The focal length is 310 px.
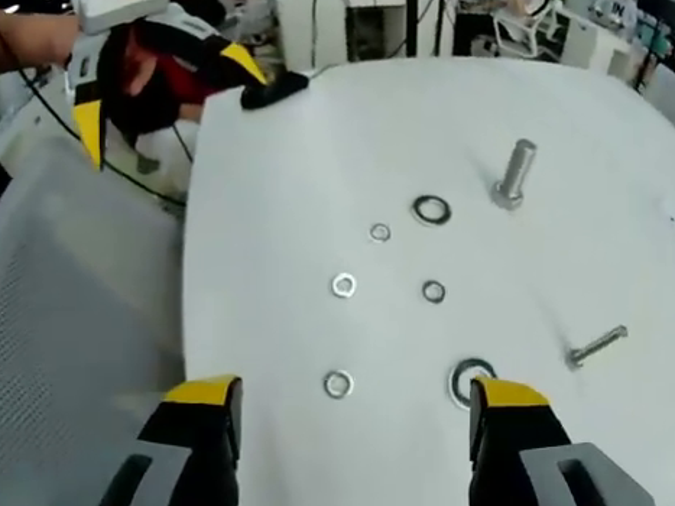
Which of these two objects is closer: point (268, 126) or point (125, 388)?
point (125, 388)

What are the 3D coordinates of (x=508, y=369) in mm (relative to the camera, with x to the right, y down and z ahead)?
(114, 78, 172)

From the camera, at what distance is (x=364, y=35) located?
2009 mm

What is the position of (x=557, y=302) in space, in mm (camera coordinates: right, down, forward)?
(171, 40, 194)

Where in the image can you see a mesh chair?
(57,328)

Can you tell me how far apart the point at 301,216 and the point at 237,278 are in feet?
0.25

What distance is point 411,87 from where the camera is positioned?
39.9 cm

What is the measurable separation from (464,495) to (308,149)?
33.5cm

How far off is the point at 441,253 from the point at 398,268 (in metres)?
0.04

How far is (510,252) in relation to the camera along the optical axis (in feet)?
0.73

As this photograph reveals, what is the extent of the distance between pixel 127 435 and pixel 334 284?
7.84 inches

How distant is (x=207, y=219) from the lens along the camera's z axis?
270 millimetres

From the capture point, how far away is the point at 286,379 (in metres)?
0.18

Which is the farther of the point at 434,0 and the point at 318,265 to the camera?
the point at 434,0

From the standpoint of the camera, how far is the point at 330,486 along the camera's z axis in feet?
0.47

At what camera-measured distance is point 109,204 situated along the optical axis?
206 millimetres

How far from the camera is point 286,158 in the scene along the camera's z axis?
0.31 m

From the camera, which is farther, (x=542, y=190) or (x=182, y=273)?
(x=542, y=190)
